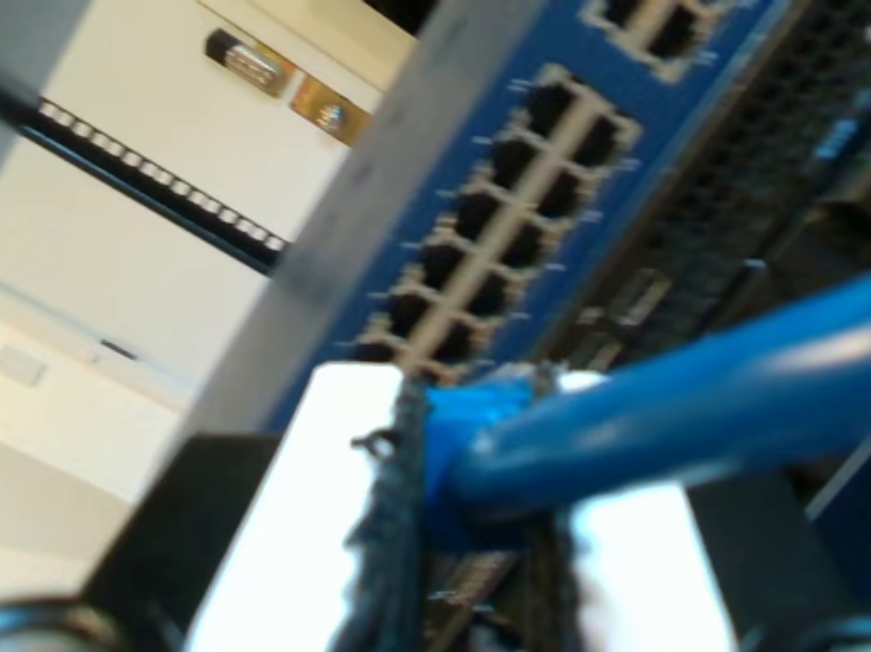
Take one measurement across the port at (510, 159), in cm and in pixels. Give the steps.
Physical span ≈ 1.2 cm
Edges: (497, 185), (520, 140)
Apparent span = sqrt((520 - 497)^2 + (185 - 140)^2) = 51 px
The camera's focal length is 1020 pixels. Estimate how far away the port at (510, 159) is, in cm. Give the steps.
Depth = focal length * physical span / apparent span = 1020 * 1.2 / 51 = 24.0 cm
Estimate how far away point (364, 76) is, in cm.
275.8
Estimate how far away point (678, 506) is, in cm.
8.5
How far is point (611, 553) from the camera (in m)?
0.08
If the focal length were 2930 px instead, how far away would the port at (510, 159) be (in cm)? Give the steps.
Depth = focal length * physical span / apparent span = 2930 * 1.2 / 51 = 68.9 cm
